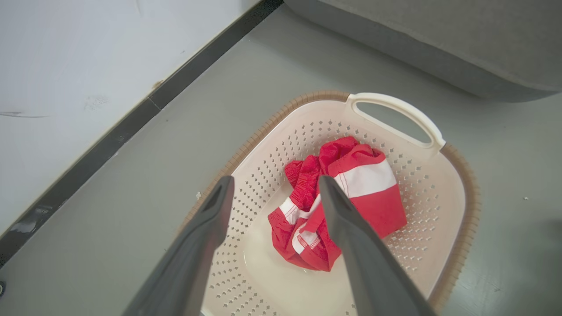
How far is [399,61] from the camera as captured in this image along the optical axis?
0.470 meters

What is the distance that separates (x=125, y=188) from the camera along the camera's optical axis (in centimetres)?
43.3

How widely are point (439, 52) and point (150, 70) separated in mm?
533

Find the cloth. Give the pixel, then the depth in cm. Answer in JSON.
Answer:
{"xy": [373, 193], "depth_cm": 28.3}

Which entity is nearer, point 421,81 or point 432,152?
point 432,152

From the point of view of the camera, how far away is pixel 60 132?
0.377 m

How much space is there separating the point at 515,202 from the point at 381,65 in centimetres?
35.0

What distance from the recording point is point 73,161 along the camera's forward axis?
1.397ft

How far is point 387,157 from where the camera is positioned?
286 millimetres

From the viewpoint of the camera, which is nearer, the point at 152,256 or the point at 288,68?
the point at 152,256

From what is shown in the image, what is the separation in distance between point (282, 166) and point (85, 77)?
37.9cm

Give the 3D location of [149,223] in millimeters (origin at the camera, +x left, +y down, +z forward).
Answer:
(245, 131, 394)

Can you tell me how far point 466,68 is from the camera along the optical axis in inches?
12.55

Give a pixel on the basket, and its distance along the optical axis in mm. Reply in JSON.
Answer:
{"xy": [430, 198], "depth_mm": 245}

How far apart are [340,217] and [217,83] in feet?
1.677

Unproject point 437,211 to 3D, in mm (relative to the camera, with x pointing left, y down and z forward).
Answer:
(-173, 65, 231)

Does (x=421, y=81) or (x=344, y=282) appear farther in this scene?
(x=421, y=81)

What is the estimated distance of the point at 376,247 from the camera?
0.208 ft

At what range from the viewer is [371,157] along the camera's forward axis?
11.18 inches
